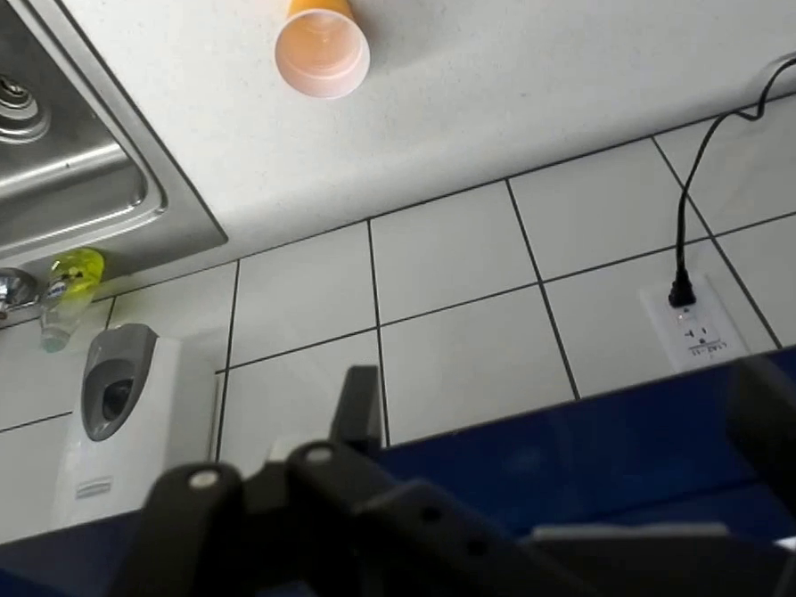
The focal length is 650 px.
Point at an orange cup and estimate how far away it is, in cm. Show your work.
Pixel: (321, 41)
Opposite edges: (275, 49), (369, 49)
Size in the image = 369 - 275 = 94 px
Actual size ≈ 8.9 cm
Depth = focal length × actual size / size in the image = 650 × 8.9 / 94 = 61.5 cm
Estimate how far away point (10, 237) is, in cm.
90.8
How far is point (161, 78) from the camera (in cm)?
73.7
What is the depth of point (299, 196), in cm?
88.5
